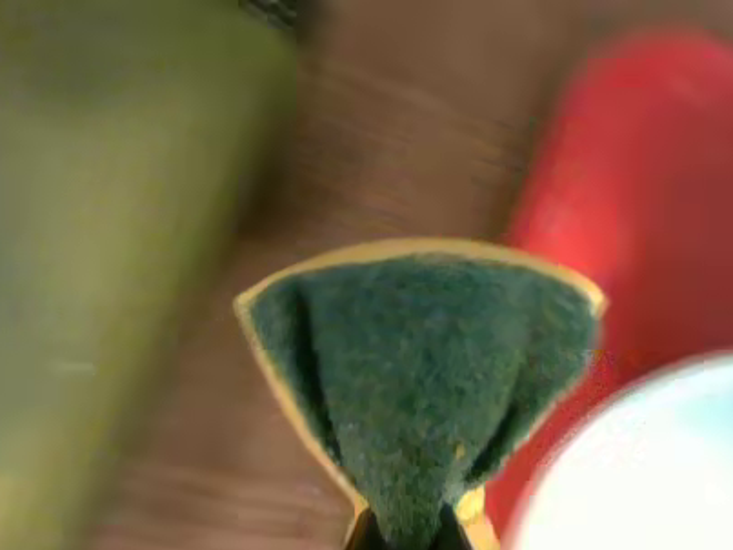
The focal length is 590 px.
green-and-yellow sponge position in the image ... x=422, y=365
